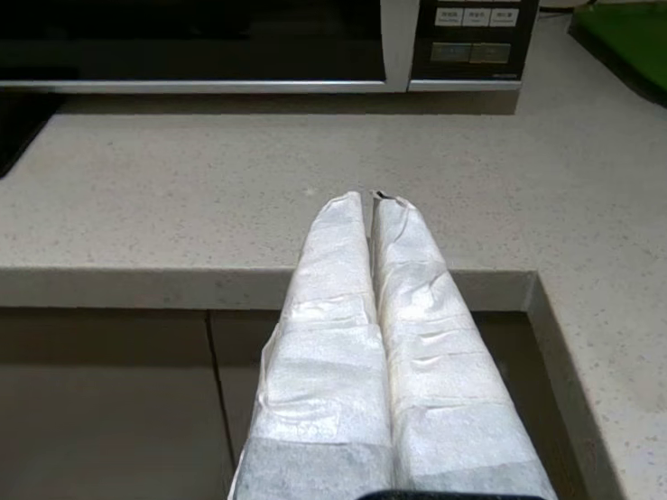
The camera's distance to the point at [171, 478] comes out to 574 mm.
The camera's distance to the point at [516, 180] comes out to 441 mm.
The camera's distance to the point at [507, 201] comes out to 421 mm.
The camera's distance to the point at [224, 213] comes out to 418 mm.
The camera's distance to the point at [612, 110] comes out to 527 mm.
The camera's distance to the point at [162, 152] comes out to 487 mm.
